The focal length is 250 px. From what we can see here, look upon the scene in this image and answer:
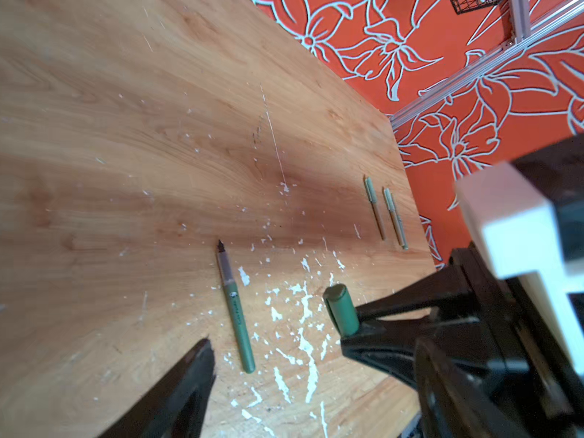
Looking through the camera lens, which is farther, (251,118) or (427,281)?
(251,118)

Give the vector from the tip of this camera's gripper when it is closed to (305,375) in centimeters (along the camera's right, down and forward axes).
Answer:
(1.0, 12.0, 19.2)

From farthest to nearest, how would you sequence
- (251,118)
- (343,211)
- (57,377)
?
(343,211) → (251,118) → (57,377)

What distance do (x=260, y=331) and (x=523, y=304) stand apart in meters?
0.224

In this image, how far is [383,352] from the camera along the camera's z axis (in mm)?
146

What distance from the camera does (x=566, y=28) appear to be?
1.841 feet

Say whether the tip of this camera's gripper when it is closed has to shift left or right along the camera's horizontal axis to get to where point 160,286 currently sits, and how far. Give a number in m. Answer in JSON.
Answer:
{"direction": "left", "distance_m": 0.118}

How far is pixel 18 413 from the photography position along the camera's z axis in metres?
0.158

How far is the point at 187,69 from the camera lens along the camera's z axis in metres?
0.311

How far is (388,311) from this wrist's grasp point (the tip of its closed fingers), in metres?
0.077

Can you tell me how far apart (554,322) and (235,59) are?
437 millimetres

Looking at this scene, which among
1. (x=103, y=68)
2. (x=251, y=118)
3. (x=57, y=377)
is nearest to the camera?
(x=57, y=377)

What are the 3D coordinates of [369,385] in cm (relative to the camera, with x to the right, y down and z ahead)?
(11.3, 22.4, 35.2)

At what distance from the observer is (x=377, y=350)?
0.143 m

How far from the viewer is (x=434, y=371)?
7.6cm

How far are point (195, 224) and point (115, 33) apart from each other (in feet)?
0.668

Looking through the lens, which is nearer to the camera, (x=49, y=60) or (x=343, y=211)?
(x=49, y=60)

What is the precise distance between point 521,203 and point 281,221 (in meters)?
0.277

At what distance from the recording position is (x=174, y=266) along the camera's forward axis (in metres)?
0.233

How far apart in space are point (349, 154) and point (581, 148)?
0.480m

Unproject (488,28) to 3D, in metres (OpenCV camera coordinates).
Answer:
(0.527, -0.476, 0.599)

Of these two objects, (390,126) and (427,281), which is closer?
(427,281)

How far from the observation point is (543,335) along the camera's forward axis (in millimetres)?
108

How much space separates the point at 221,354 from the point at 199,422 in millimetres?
161

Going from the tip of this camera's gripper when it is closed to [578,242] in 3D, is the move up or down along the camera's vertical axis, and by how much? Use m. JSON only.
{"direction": "up", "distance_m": 0.040}

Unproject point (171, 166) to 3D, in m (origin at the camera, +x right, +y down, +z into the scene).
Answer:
(-0.122, -0.051, 0.260)

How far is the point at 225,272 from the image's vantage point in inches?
10.05
